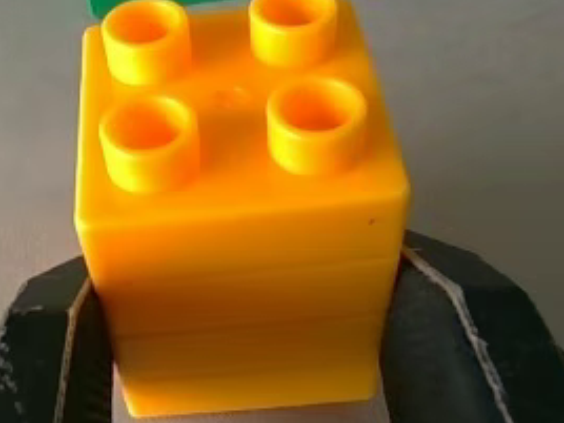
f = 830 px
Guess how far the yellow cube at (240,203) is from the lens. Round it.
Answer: Somewhere near 8 centimetres.
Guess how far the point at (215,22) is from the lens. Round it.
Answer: Somewhere near 10 centimetres.
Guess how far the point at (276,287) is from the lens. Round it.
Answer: Somewhere near 9 centimetres.
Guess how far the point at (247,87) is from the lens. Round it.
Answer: Somewhere near 9 centimetres.
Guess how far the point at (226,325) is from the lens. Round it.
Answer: Somewhere near 10 centimetres.
